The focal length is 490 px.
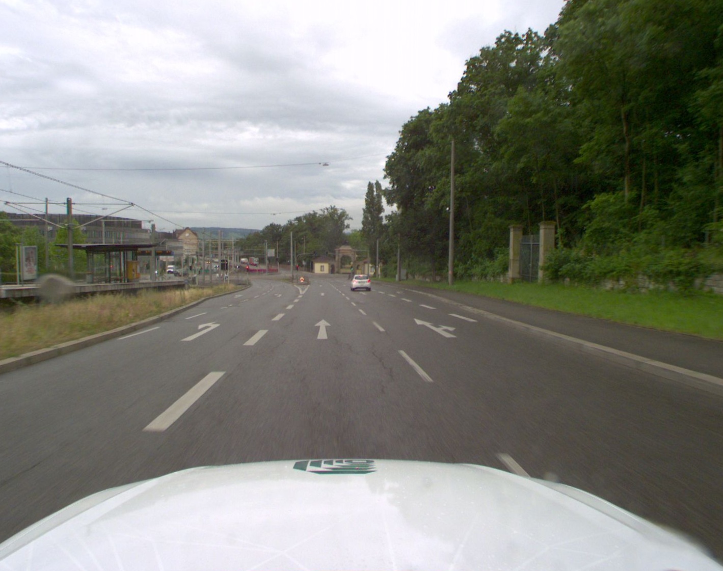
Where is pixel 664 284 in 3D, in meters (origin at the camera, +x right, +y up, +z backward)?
(10.72, 0.04, -18.52)

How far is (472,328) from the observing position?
14400 mm

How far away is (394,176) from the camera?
2253 inches

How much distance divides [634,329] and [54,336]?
45.0ft

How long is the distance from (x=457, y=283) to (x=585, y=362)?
108 ft

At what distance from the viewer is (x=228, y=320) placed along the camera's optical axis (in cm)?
1740

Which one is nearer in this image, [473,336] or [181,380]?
[181,380]

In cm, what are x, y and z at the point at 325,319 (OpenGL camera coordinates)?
(-135, -117, -1753)

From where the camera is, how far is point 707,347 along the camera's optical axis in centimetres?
932

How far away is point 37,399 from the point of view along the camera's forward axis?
6.21m

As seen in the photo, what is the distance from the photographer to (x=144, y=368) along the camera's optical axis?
8.34 meters

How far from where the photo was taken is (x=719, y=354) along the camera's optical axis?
857cm

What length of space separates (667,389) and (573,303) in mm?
11247

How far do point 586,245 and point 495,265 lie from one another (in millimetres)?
11105

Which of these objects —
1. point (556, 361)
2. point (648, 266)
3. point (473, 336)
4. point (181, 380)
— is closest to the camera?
point (181, 380)

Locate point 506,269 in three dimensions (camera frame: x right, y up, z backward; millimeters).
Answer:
(9579, 1099, -34062)

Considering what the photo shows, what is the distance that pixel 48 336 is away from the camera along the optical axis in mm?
10714

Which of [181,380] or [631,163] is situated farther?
[631,163]

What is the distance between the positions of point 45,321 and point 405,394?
33.6 ft

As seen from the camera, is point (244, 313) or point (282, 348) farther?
point (244, 313)

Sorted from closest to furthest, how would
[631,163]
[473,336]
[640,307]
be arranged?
1. [473,336]
2. [640,307]
3. [631,163]

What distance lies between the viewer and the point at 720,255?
53.3 ft

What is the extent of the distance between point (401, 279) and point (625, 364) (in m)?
62.5
